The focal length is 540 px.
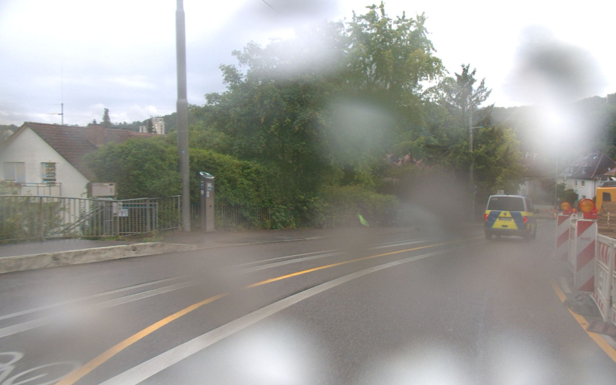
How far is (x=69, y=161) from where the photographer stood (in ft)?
115

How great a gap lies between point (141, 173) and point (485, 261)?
9.68 meters

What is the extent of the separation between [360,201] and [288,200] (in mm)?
6806

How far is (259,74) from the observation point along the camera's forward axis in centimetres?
2224

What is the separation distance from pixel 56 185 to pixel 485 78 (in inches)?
1502

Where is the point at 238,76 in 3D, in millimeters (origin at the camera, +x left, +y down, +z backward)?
(3133, -4994, -24466)

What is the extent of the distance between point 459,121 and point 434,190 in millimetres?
13050

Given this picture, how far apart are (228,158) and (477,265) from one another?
9.47m

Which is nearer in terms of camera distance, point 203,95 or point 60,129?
point 203,95

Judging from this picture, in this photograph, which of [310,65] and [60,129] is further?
[60,129]

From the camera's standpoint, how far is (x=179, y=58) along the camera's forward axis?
16313 mm

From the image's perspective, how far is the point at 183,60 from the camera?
1633 cm

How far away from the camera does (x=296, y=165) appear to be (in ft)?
72.7

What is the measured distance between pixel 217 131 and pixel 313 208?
6029 mm

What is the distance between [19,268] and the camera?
29.0ft

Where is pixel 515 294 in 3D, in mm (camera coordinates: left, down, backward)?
(-3381, 1583, -8779)

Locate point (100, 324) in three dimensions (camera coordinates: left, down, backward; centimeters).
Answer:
(223, 134, -586)

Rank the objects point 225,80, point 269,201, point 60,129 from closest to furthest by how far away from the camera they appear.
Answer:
point 269,201
point 225,80
point 60,129

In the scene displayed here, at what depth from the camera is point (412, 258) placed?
13260mm

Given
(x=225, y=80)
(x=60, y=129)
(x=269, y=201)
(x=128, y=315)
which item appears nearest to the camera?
(x=128, y=315)

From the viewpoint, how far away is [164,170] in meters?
15.7

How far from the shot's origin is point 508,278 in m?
10.7
